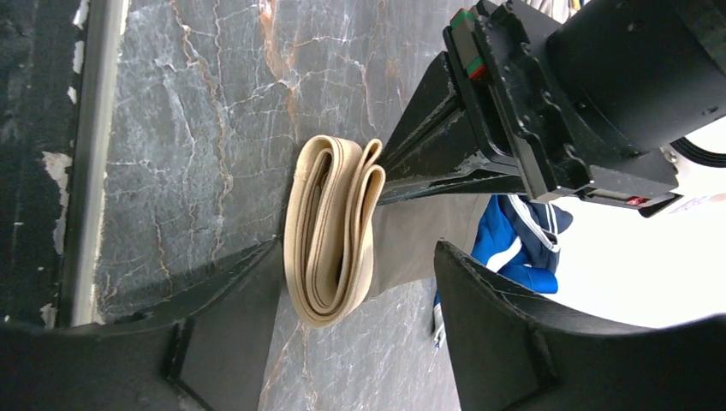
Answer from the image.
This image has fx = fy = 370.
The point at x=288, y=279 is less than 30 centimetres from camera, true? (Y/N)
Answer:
Y
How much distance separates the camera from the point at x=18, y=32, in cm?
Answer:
about 7.3 centimetres
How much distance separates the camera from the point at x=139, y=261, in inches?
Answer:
about 4.1 inches
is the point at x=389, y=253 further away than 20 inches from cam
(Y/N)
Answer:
N
